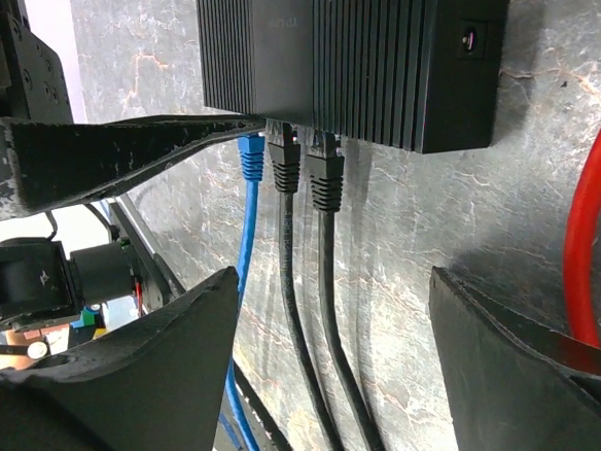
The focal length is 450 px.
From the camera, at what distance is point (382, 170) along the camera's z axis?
16.2 centimetres

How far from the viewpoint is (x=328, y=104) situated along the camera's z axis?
13.9 cm

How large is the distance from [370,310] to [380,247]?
30mm

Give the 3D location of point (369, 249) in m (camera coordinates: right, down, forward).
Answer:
(0.028, 0.010, 0.178)

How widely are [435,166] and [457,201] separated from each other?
14 mm

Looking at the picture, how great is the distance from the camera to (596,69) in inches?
3.76

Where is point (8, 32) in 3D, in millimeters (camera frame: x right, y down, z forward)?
(-88, -59, 142)

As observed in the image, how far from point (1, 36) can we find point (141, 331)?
0.356ft

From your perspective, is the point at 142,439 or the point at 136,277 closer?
the point at 142,439

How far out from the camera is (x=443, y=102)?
0.352 feet

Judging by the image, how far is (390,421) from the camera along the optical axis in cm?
18.9

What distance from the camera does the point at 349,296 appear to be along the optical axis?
0.20m

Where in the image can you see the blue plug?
(251, 153)

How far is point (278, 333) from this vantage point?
0.27 m

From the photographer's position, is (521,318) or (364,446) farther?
(364,446)

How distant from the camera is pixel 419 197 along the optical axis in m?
0.15

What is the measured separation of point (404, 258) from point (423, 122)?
0.07 meters

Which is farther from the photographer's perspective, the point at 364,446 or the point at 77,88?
the point at 77,88
